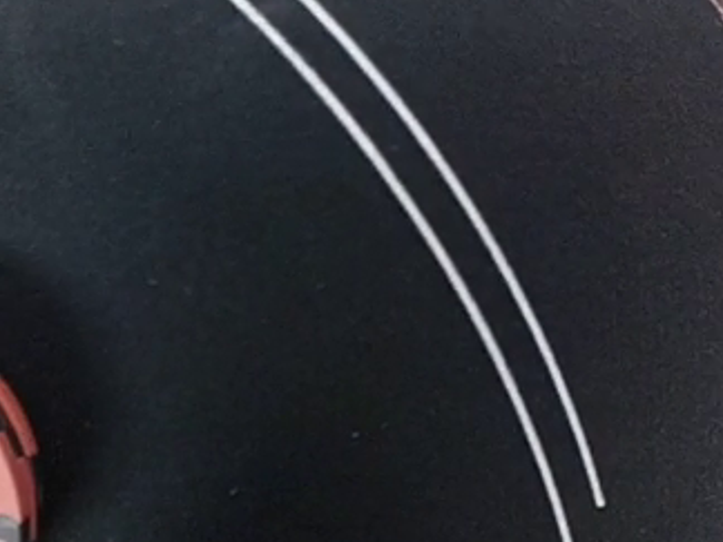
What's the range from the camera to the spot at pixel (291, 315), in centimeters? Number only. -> 9.0
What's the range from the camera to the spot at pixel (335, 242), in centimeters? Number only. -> 9.1
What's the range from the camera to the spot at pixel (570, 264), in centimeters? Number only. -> 9.4
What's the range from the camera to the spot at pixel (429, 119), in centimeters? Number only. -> 9.2
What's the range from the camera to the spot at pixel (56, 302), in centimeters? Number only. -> 8.7
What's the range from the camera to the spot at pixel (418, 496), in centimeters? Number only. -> 9.2
